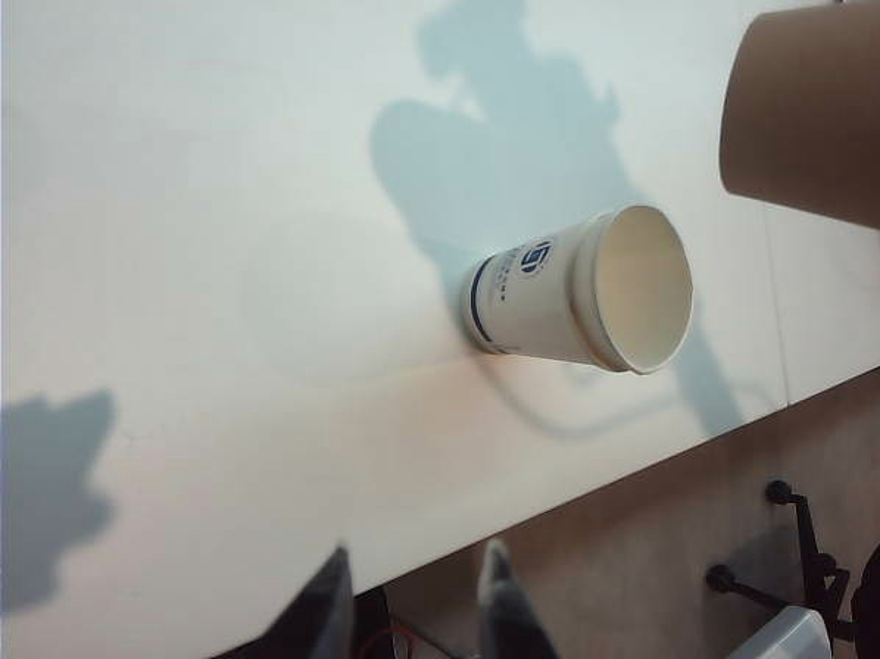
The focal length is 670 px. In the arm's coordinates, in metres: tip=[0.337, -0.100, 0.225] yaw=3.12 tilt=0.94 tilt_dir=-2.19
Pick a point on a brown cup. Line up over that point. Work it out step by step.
Brown cup: pixel (839, 116)
Going straight down, the gripper lands at: (122, 496)
Error right in the picture ≈ 0.108 m
Error up in the picture ≈ 0.103 m
Picture right, in the arm's axes = (cos(yaw), sin(yaw)) = (cos(3.12), sin(3.12)) = (-1.000, 0.022)
Picture up, in the arm's axes = (-sin(yaw), cos(yaw)) = (-0.022, -1.000)
Move = error right × picture right + error up × picture up = 0.108 × (-1.000, 0.022) + 0.103 × (-0.022, -1.000) = (-0.110, -0.101) m
New position = tip + move = (0.337, -0.100) + (-0.110, -0.101) = (0.227, -0.201) m
Length of the move = √((-0.110)² + (-0.101)²) = 0.149 m
Lined up already (within 0.02 m)? 0.149 ≥ 0.02, so no
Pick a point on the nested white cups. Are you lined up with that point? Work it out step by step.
Nested white cups: pixel (582, 308)
Going straight down, the gripper lands at: (122, 496)
Error right in the picture ≈ 0.145 m
Error up in the picture ≈ 0.080 m
Picture right, in the arm's axes = (cos(yaw), sin(yaw)) = (cos(3.12), sin(3.12)) = (-1.000, 0.022)
Picture up, in the arm's axes = (-sin(yaw), cos(yaw)) = (-0.022, -1.000)
Move = error right × picture right + error up × picture up = 0.145 × (-1.000, 0.022) + 0.080 × (-0.022, -1.000) = (-0.147, -0.077) m
New position = tip + move = (0.337, -0.100) + (-0.147, -0.077) = (0.190, -0.177) m
Length of the move = √((-0.147)² + (-0.077)²) = 0.166 m
Lined up (within 0.02 m)? 0.166 ≥ 0.02, so no
